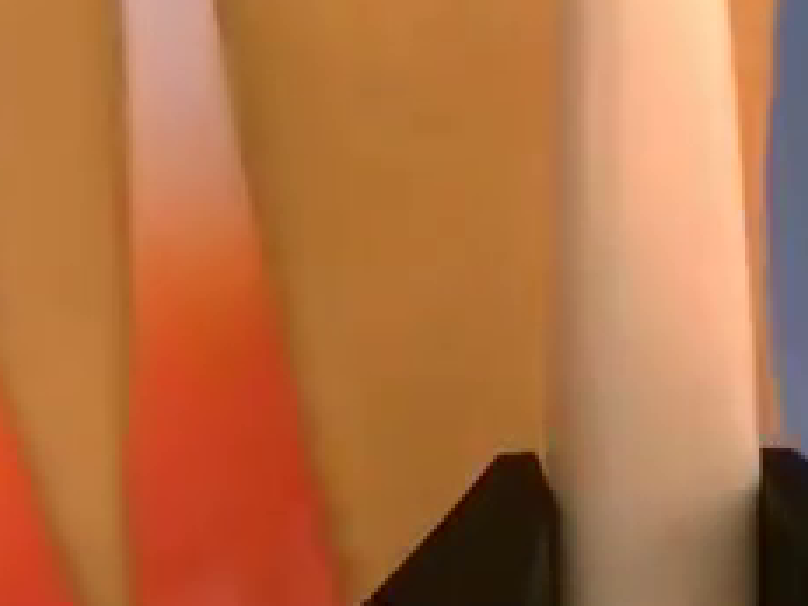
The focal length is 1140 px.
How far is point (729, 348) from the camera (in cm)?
8.9
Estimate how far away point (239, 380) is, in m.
0.118
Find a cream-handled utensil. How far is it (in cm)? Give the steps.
Location: (652, 317)
Endpoints: (561, 257), (750, 257)
Size in pixels = 750 − 561 = 189 px
Actual size ≈ 1.5 cm
Depth = focal length × actual size / size in pixels = 1140 × 1.5 / 189 = 9.0 cm
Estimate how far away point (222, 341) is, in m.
0.117
